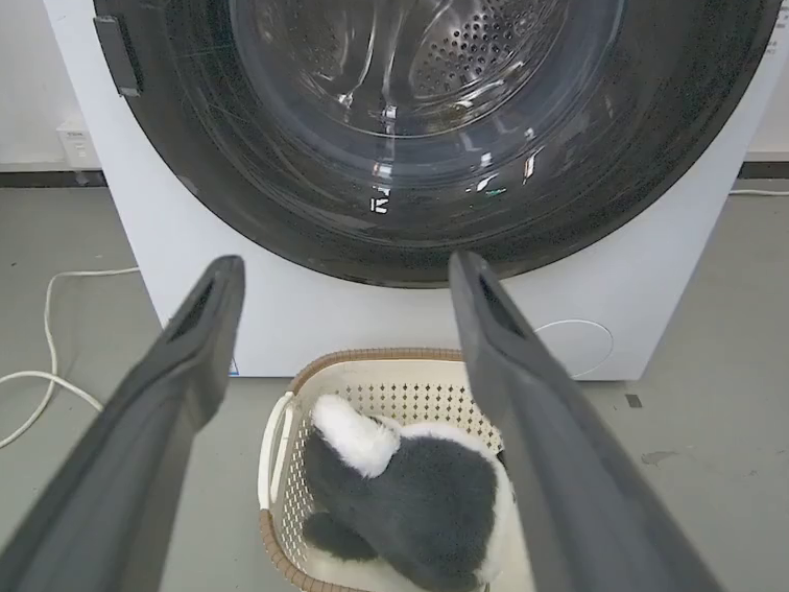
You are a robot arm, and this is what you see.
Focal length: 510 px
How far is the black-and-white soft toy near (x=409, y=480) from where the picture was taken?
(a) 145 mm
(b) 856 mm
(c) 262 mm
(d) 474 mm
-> d
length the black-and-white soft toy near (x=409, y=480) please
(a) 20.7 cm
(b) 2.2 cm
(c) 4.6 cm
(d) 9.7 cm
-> a
